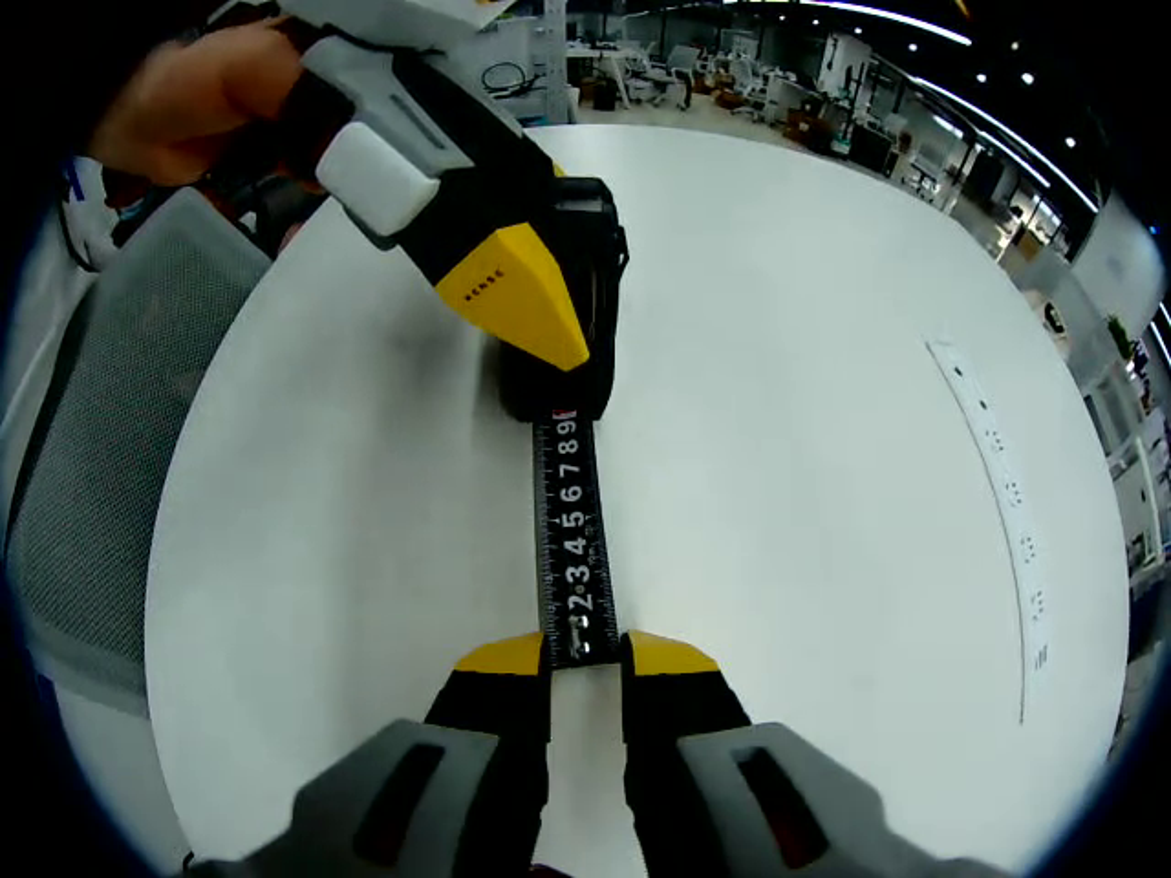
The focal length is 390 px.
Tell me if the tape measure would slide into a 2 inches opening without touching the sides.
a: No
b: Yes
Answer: b
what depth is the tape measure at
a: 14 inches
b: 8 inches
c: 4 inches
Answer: c
